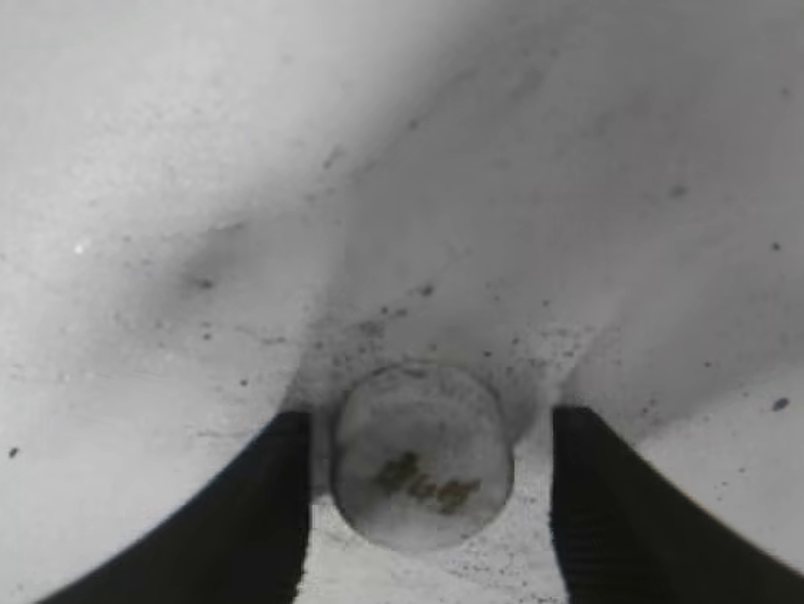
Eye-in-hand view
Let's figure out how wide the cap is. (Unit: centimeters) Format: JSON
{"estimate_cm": 2.8}

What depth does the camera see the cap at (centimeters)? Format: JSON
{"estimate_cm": 10.4}

